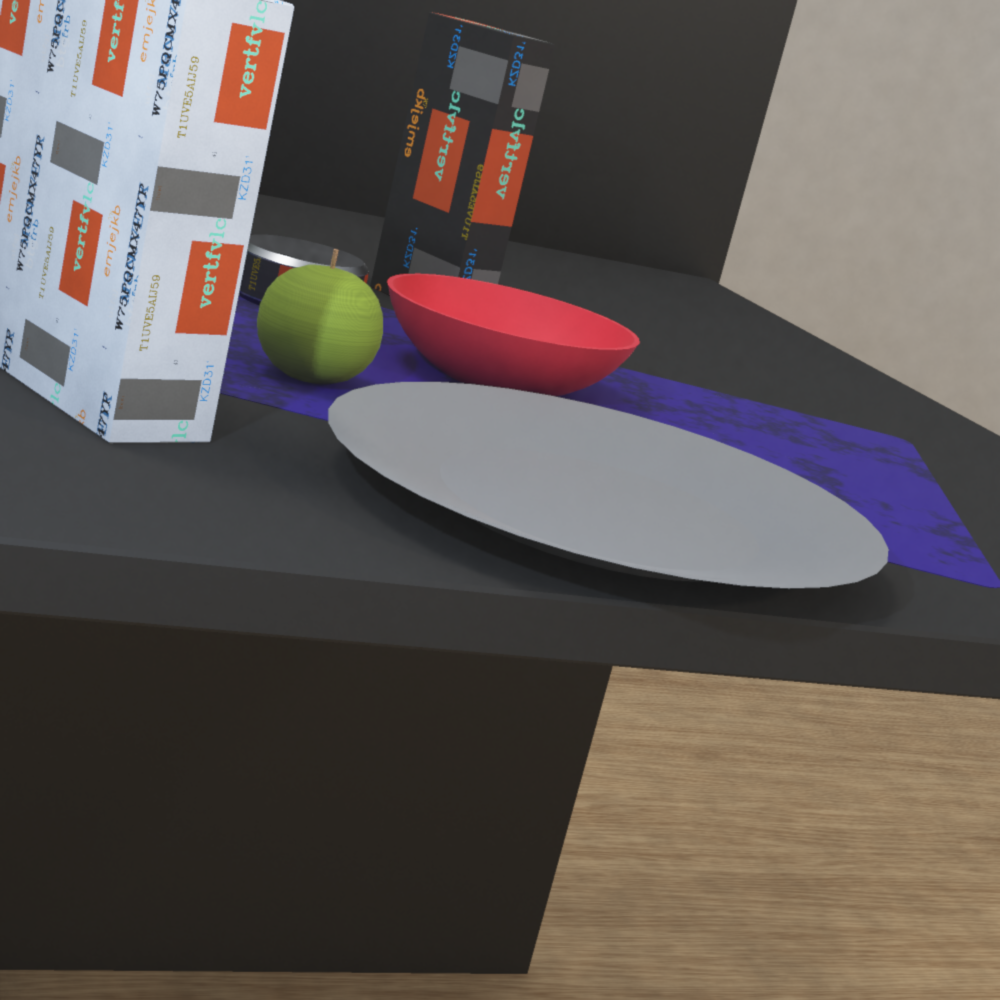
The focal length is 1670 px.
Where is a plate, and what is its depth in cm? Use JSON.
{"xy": [607, 486], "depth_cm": 82.6}
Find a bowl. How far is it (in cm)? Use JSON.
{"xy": [504, 351], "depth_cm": 93.3}
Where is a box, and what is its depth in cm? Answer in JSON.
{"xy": [462, 152], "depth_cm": 112.3}
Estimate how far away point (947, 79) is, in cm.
440.0
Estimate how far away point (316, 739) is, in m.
1.716
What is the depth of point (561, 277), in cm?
145.5
